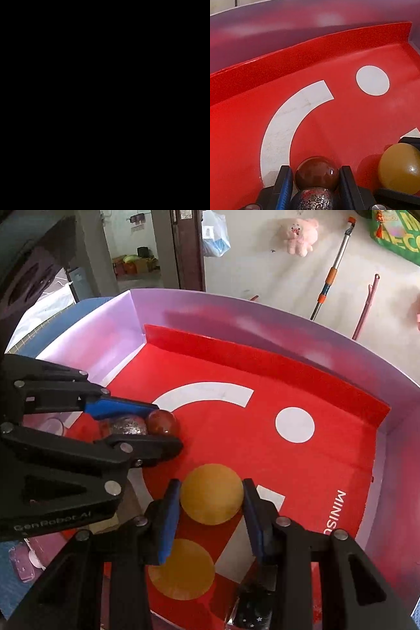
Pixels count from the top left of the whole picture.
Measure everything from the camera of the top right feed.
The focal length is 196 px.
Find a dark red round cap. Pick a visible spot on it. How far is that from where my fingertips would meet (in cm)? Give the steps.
Where the fingertips would meet: at (313, 173), depth ≈ 13.1 cm
Dark red round cap: at (316, 176), depth ≈ 10.6 cm
Ahead = object depth − fingertip depth = 10.6 − 13.1 = -2.5 cm
Right of the fingertips ≈ 0.2 cm
Down from the fingertips ≈ -0.5 cm
Distance = √(ahead² + right² + down²) = √((-2.5)² + 0.2² + (-0.5)²) = 2.6 cm
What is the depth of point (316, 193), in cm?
9.5
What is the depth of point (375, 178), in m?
0.133
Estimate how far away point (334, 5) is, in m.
0.130
